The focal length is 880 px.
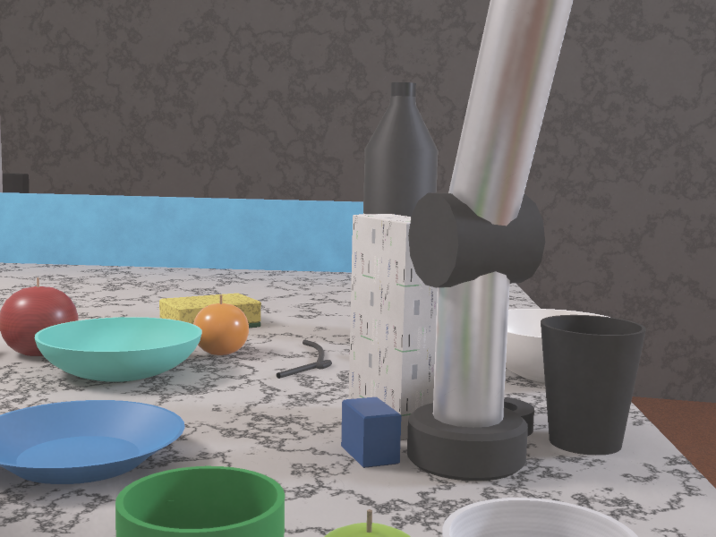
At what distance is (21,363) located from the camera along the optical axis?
92.5 centimetres

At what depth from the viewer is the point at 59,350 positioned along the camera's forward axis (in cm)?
82.3

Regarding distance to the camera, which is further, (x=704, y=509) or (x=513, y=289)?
(x=513, y=289)

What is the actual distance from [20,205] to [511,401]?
118.9cm

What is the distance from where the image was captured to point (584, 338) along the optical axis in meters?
0.667

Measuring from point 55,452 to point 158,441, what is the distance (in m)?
0.076

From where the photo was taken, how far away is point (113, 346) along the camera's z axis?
3.126 feet

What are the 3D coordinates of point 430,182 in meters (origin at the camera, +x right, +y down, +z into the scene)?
(0.085, -0.102, 1.033)

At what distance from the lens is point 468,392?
25.05 inches

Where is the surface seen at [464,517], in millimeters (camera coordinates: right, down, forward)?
(47, 110, 388)

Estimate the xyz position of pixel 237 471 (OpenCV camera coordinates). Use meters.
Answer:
(-0.055, 0.092, 0.398)

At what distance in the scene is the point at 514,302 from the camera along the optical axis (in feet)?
4.489

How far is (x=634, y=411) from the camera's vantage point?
80.8 centimetres

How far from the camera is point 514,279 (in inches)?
25.45

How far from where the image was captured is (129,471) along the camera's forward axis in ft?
2.076

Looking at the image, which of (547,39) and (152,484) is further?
(547,39)

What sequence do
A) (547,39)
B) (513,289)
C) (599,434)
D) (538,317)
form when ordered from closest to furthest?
(547,39) < (599,434) < (538,317) < (513,289)

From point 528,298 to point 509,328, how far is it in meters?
0.430

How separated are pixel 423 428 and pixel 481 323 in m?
0.088

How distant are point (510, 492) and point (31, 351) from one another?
56.2cm

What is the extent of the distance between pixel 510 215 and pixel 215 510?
313 mm

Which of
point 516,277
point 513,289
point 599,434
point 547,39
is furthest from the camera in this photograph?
point 513,289
